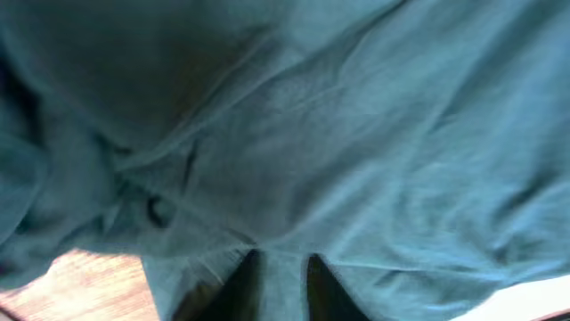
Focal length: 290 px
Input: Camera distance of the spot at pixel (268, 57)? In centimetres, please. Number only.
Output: 14.9
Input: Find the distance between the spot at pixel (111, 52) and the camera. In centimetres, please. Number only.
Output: 14.0
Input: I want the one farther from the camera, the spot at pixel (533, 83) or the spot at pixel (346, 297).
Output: spot at pixel (533, 83)
